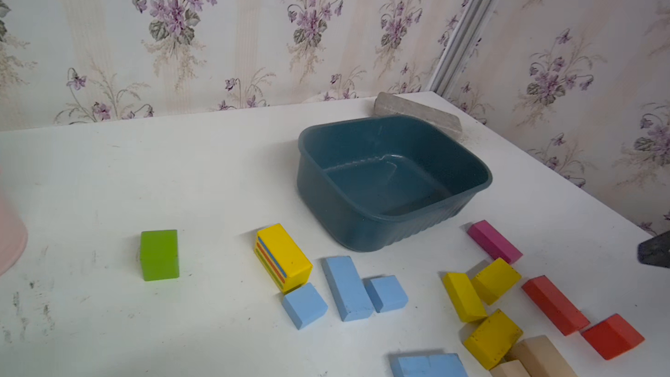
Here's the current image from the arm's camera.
Fingers open to 3 in. Is the yellow block near [281, 256] narrow enough for them? Reply YES or NO.
Answer: YES
With an aperture of 2 in, is the gripper too narrow for the blue building block near [305, 307]? Reply YES or NO.
Answer: NO
In the wrist camera's frame, what's the left/right, up/down and forward/back translation from the blue building block near [305, 307] to the yellow block near [281, 256]?
Answer: Left: 0.9 in, up: 1.6 in and forward: 0.6 in
